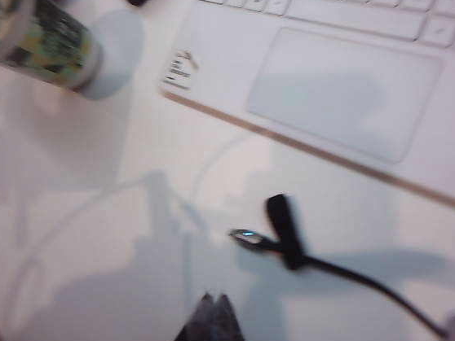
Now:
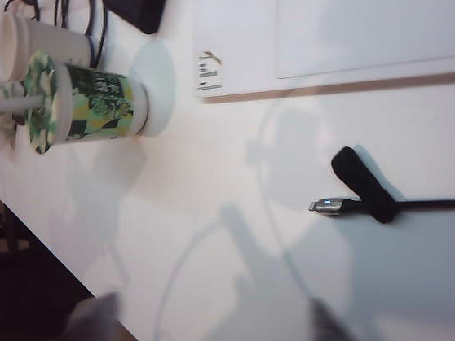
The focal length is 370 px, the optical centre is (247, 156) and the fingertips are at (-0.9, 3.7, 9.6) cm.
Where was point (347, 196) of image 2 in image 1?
[268, 235]
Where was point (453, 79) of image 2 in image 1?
[384, 178]
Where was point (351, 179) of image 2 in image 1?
[278, 222]
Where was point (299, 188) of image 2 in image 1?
[226, 211]
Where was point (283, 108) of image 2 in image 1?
[239, 136]
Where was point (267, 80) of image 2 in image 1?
[235, 106]
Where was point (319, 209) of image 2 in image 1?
[237, 237]
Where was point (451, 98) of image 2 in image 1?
[378, 192]
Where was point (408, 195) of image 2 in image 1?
[318, 254]
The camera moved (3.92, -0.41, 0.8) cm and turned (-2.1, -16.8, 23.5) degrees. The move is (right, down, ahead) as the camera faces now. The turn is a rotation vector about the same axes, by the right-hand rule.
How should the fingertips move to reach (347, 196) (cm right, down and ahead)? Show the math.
In image 1: (268, 235)
Lens distortion: small
Corrected for the turn = (268, 235) rotated by (2.1, 16.8, -23.5) degrees = (408, 188)
Disparity in x = 408 - 347 = 61 px
Pixels from centre = 408 - 247 = 161 px
Depth = (focal length * move right - pixels from centre * move ahead) / disparity = (370 * 3.92 - 161 * 0.8) / 61 = (1450.4 - 128.8) / 61 = 1321.6 / 61 = 21.7 cm
Right of the camera = (x - centre x) * depth / focal length = (347 - 247) * 21.7 / 370 = 5.9 cm
Down from the camera = (y - centre y) * depth / focal length = (196 - 156) * 21.7 / 370 = 2.3 cm
Offset = (right, down, depth) - fingertips = (5.9, 2.3, 21.7) - (-0.9, 3.7, 9.6) = (6.8, -1.4, 12.1) cm
Between the fingers? no
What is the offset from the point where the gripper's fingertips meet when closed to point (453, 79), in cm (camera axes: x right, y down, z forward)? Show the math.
In image 1: (384, 178)
Lens distortion: small
Corrected for the turn = (384, 178) rotated by (2.1, 16.8, -23.5) degrees = (518, 76)
Disparity in x = 518 - 453 = 65 px
Pixels from centre = 518 - 247 = 271 px
Depth = (focal length * move right - pixels from centre * move ahead) / disparity = (370 * 3.92 - 271 * 0.8) / 65 = (1450.4 - 216.8) / 65 = 1233.6 / 65 = 19.0 cm
Right of the camera = (x - centre x) * depth / focal length = (453 - 247) * 19.0 / 370 = 10.6 cm
Down from the camera = (y - centre y) * depth / focal length = (79 - 156) * 19.0 / 370 = -4.0 cm
Offset = (right, down, depth) - fingertips = (10.6, -4.0, 19.0) - (-0.9, 3.7, 9.6) = (11.5, -7.7, 9.4) cm
Between the fingers? no
